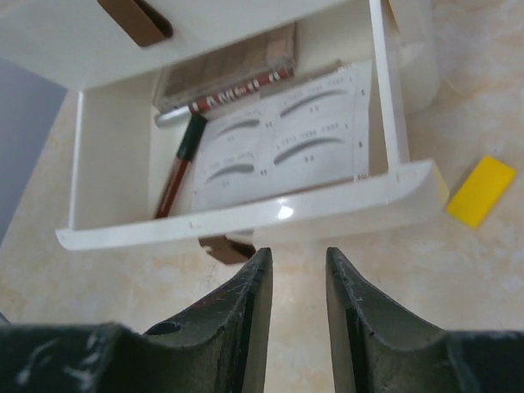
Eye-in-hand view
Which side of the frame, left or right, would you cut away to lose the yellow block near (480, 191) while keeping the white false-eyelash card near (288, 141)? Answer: Right.
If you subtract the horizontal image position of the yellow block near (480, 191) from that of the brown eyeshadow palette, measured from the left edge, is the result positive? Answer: No.
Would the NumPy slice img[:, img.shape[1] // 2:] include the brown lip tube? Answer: No.
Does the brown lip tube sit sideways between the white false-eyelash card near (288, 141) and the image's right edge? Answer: No.
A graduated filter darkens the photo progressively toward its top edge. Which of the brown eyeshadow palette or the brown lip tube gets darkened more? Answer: The brown eyeshadow palette.
